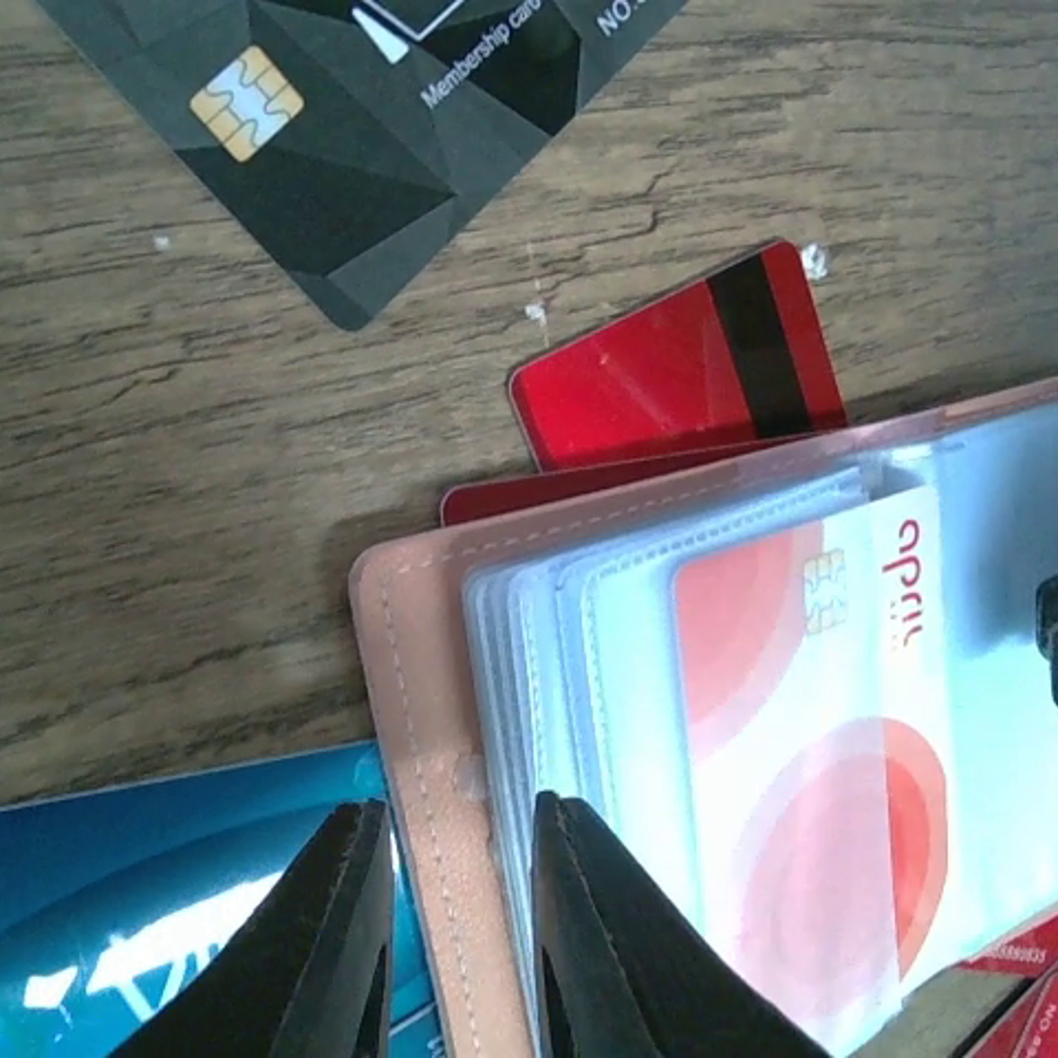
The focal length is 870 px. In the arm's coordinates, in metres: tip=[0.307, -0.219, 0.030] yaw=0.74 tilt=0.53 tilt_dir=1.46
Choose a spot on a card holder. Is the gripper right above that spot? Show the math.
Card holder: at (408, 607)
Spot straight below the gripper: (403, 788)
Offset right in the picture: about 0.002 m
Offset up in the picture: about 0.024 m
Picture right, in the arm's axes = (cos(yaw), sin(yaw)) = (cos(0.74), sin(0.74)) = (0.738, 0.674)
Picture up, in the arm's axes = (-sin(yaw), cos(yaw)) = (-0.674, 0.738)
Move = offset right * picture right + offset up * picture up = 0.002 * (0.738, 0.674) + 0.024 * (-0.674, 0.738) = (-0.015, 0.019) m
Target = tip + move = (0.307, -0.219) + (-0.015, 0.019) = (0.292, -0.200) m
Distance to move = sqrt((-0.015)^2 + 0.019^2) = 0.024 m
Lined up (within 0.02 m)? 0.024 >= 0.02, so no
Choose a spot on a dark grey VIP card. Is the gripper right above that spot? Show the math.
Dark grey VIP card: at (353, 126)
Spot straight below the gripper: (403, 788)
Offset right in the picture: about -0.004 m
Offset up in the picture: about 0.083 m
Picture right, in the arm's axes = (cos(yaw), sin(yaw)) = (cos(0.74), sin(0.74)) = (0.738, 0.674)
Picture up, in the arm's axes = (-sin(yaw), cos(yaw)) = (-0.674, 0.738)
Move = offset right * picture right + offset up * picture up = -0.004 * (0.738, 0.674) + 0.083 * (-0.674, 0.738) = (-0.059, 0.059) m
Target = tip + move = (0.307, -0.219) + (-0.059, 0.059) = (0.248, -0.160) m
Distance to move = sqrt((-0.059)^2 + 0.059^2) = 0.083 m
Lined up (within 0.02 m)? 0.083 >= 0.02, so no
